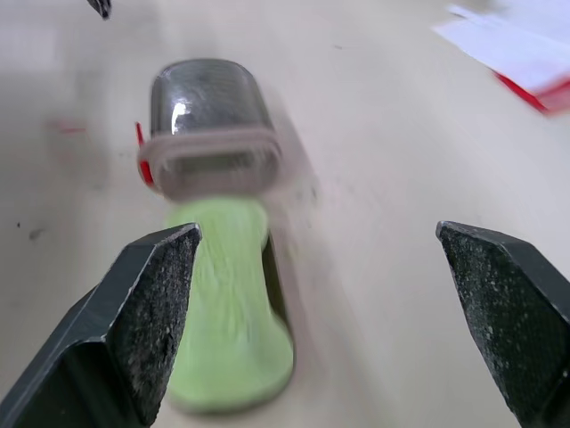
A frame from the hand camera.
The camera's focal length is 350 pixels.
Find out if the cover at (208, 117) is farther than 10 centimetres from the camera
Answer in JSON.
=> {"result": true}
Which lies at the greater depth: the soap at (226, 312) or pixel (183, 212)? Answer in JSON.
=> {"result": "pixel (183, 212)"}
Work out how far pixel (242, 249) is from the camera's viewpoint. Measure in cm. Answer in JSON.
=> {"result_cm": 16}
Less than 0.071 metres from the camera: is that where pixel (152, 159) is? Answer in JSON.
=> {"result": false}
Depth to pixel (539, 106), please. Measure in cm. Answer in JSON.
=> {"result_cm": 31}
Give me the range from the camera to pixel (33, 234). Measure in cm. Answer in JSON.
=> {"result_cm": 18}
